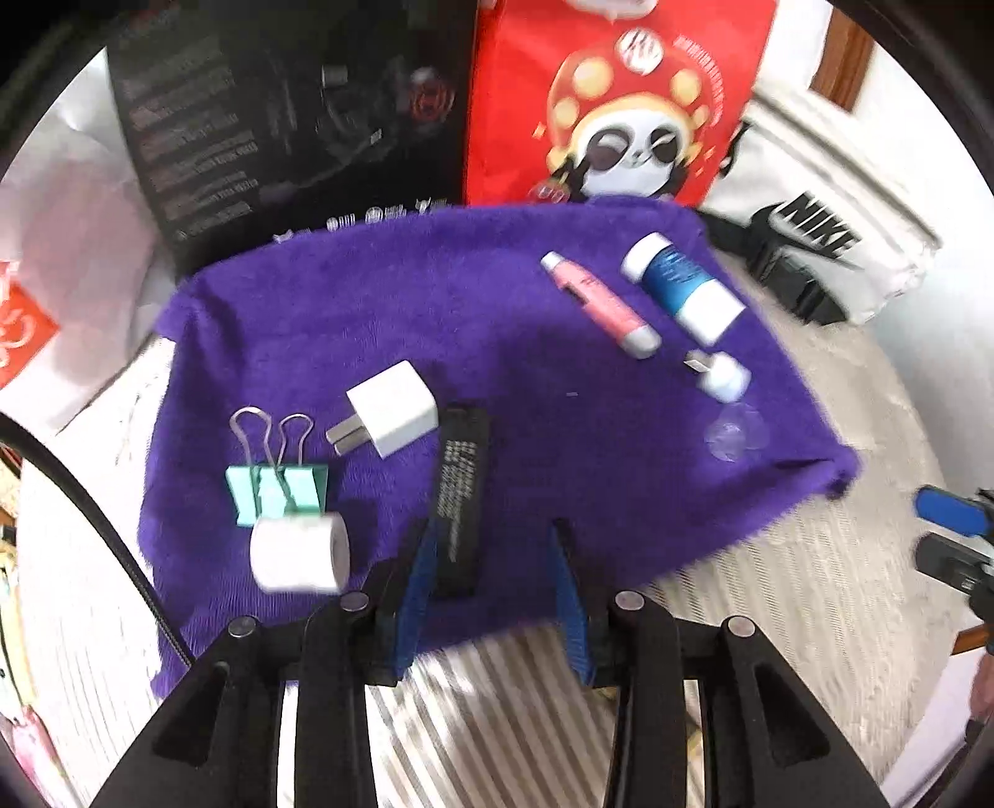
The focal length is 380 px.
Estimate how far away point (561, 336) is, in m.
0.200
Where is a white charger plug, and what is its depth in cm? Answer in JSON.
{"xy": [393, 417], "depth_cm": 14.1}
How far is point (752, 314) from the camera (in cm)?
19.2
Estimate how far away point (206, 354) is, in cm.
15.5
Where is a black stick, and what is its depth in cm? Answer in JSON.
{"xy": [460, 501], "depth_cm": 14.4}
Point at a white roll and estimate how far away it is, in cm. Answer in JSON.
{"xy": [300, 553], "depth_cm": 11.3}
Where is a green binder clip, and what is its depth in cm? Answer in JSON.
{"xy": [278, 491], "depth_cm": 13.1}
